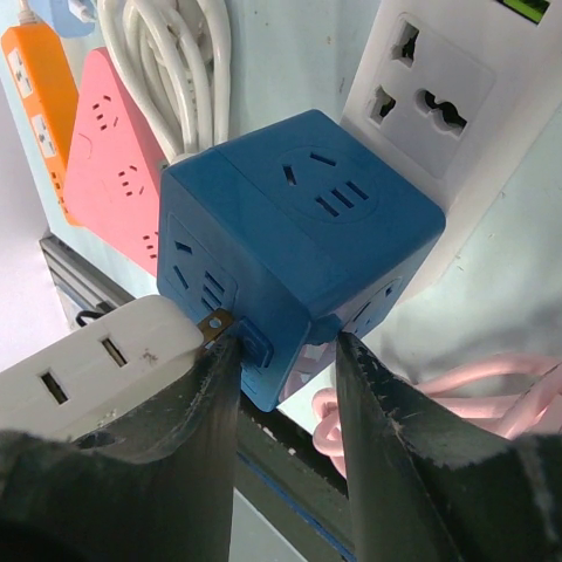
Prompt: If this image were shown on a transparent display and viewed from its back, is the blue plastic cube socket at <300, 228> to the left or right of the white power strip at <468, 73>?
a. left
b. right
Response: b

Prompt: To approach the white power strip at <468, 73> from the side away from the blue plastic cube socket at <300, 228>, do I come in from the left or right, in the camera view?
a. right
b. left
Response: a

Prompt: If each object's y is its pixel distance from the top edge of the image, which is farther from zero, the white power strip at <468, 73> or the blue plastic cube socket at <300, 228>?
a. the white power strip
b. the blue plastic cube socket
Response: b

